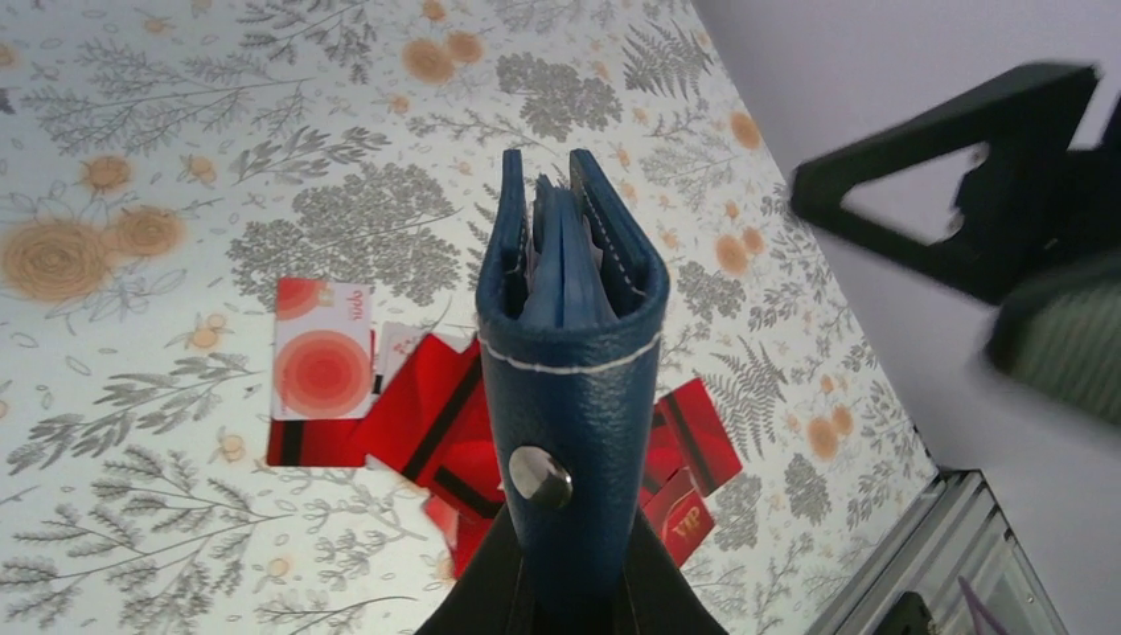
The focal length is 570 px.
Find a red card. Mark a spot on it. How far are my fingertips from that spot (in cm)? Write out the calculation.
Where the fingertips would meet: pixel (573, 523), depth ≈ 9.5 cm
Red card: pixel (678, 516), depth ≈ 43.2 cm
Ahead = object depth - fingertip depth = 43.2 - 9.5 = 33.7 cm
Right of the fingertips ≈ 8.6 cm
Down from the fingertips ≈ 11.7 cm
Straight-line distance = sqrt(ahead^2 + right^2 + down^2) = sqrt(33.7^2 + 8.6^2 + 11.7^2) = 36.7 cm
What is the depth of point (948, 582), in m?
0.57
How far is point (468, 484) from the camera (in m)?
0.36
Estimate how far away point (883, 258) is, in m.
0.16
